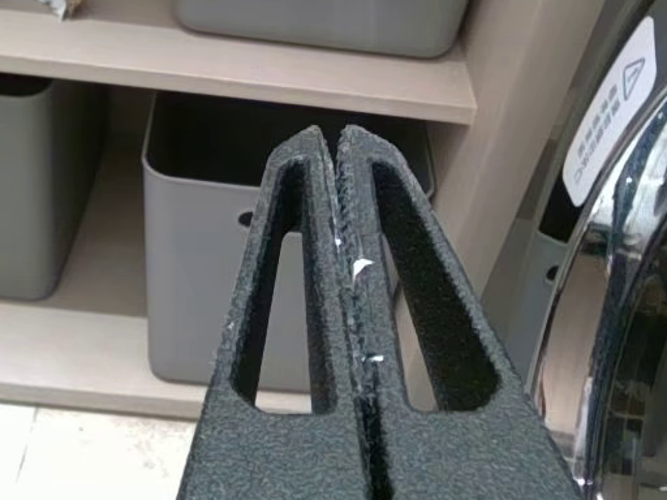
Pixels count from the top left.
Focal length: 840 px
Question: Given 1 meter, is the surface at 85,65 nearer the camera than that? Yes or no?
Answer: Yes

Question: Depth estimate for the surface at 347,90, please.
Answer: It's roughly 62.7 centimeters from the lens.

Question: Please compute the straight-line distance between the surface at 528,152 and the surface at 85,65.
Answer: About 32.1 centimeters apart.

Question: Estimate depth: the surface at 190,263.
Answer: Roughly 75.0 centimeters.

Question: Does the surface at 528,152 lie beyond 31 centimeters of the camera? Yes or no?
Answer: Yes

